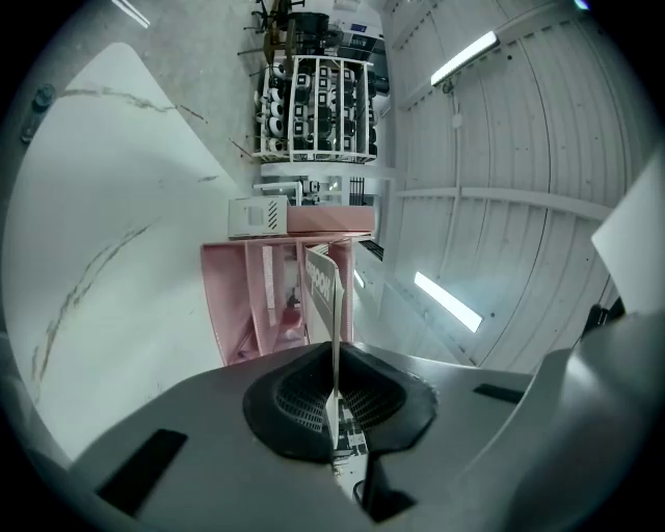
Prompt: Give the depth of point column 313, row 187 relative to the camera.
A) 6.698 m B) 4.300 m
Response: B) 4.300 m

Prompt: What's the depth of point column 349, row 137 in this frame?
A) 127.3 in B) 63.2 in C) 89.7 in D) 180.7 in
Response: C) 89.7 in

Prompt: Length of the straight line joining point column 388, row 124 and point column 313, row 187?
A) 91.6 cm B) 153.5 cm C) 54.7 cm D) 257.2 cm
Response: D) 257.2 cm

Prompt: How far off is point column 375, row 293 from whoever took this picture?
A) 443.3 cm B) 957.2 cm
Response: A) 443.3 cm

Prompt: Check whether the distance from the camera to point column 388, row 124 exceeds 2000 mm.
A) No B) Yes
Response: B) Yes

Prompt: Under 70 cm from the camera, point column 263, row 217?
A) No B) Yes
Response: B) Yes

